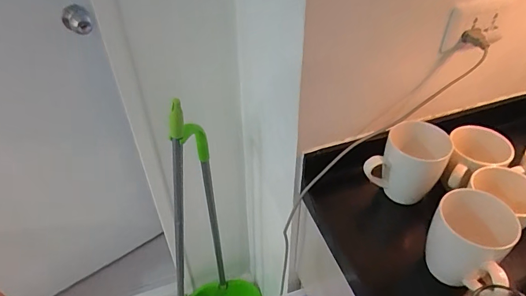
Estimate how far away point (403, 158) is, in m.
0.54
